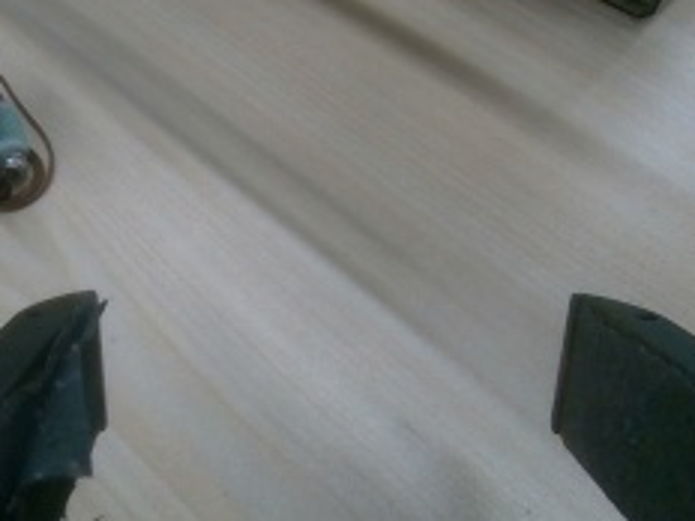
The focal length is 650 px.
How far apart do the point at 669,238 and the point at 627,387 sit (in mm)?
88

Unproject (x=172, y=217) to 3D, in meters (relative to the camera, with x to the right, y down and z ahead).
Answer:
(-0.043, -0.011, 0.154)

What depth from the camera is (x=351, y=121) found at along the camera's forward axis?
0.573 feet

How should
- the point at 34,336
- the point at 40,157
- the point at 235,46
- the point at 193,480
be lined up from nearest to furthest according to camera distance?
1. the point at 34,336
2. the point at 193,480
3. the point at 40,157
4. the point at 235,46

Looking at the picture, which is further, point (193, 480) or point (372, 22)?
point (372, 22)

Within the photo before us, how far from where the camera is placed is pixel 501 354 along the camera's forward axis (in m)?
0.143

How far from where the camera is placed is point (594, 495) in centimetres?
13.0

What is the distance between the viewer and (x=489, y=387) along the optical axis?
13.9 centimetres

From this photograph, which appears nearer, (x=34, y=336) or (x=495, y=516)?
(x=34, y=336)

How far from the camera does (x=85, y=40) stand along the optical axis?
184 millimetres

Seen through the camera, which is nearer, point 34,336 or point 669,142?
point 34,336

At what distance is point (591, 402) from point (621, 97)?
0.118 meters

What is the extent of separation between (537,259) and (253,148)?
0.244 feet

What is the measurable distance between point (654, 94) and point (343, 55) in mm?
85

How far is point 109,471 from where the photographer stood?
122mm

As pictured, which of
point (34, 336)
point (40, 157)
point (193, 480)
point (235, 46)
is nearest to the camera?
point (34, 336)

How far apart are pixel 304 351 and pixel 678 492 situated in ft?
0.253

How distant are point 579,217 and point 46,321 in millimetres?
127

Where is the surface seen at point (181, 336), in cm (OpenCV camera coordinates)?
(-3.6, 1.7, 13.8)

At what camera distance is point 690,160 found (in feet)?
0.578

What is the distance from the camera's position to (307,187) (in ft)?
0.532

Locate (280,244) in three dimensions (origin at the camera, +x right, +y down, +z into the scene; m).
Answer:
(-0.016, -0.004, 0.153)

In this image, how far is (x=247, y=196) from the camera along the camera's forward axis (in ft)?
0.522
